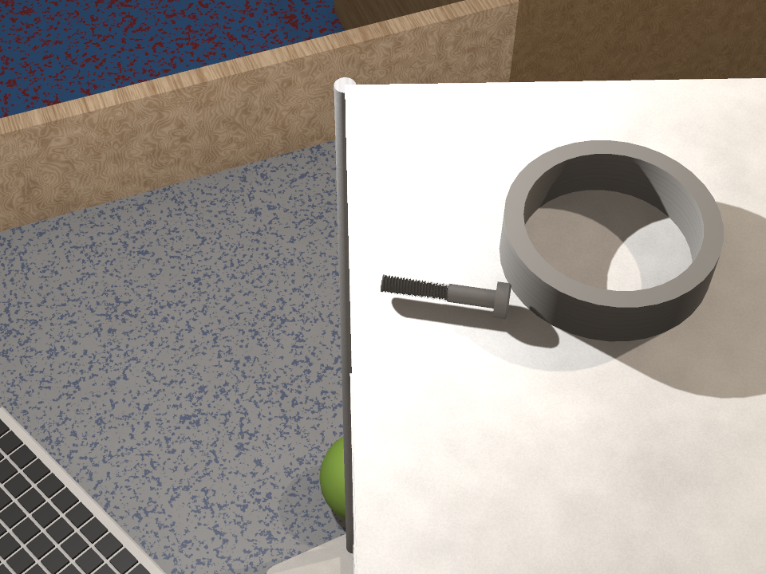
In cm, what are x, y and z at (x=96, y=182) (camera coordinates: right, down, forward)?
(-27.4, -10.0, 122.4)

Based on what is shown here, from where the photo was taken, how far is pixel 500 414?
0.510m

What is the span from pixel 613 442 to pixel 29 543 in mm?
645

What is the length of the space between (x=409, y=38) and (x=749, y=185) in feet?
2.266

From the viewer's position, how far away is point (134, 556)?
3.311ft

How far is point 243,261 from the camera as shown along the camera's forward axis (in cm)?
120.7

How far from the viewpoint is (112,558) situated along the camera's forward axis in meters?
1.005

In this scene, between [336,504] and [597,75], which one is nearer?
[336,504]

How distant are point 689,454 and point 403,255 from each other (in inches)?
5.83

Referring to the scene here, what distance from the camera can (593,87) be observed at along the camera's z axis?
2.044 ft

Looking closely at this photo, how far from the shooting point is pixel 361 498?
19.15 inches

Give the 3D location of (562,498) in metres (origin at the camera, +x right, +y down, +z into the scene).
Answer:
(0.069, 0.081, 0.487)

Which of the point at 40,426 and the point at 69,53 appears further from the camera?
the point at 69,53

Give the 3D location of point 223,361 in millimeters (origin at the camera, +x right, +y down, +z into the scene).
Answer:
(-143, 66, 1139)

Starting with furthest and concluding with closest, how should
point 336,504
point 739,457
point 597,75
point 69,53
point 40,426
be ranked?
1. point 69,53
2. point 597,75
3. point 40,426
4. point 336,504
5. point 739,457

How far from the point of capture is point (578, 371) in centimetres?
52.3

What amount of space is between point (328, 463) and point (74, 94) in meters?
1.656

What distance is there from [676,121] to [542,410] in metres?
0.179

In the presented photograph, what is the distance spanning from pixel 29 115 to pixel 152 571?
0.428 meters

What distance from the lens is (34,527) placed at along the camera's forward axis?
3.347ft

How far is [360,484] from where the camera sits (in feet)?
1.608

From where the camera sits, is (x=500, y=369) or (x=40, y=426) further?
(x=40, y=426)

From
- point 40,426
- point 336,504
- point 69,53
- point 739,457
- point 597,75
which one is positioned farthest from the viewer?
point 69,53
